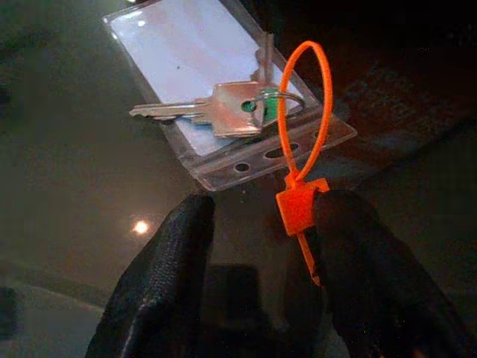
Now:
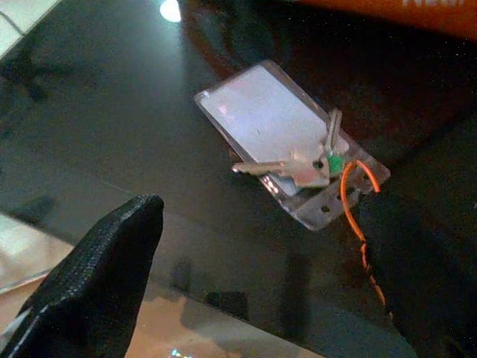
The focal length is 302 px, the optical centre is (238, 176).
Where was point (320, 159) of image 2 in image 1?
moved
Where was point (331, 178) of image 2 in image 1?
moved
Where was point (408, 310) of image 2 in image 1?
on the gripper
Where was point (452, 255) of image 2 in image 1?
on the gripper
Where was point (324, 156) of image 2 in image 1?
moved
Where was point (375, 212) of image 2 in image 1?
on the gripper
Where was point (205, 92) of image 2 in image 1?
moved
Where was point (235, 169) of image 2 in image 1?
moved
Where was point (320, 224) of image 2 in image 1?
moved
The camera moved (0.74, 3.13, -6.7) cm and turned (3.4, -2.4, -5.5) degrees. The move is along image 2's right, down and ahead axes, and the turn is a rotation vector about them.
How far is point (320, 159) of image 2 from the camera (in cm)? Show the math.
In image 1: it moved, so can't triangulate
Depth by eye ≈ 17.0 cm
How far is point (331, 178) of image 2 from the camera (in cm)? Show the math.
In image 1: it moved, so can't triangulate
Depth by eye ≈ 16.7 cm
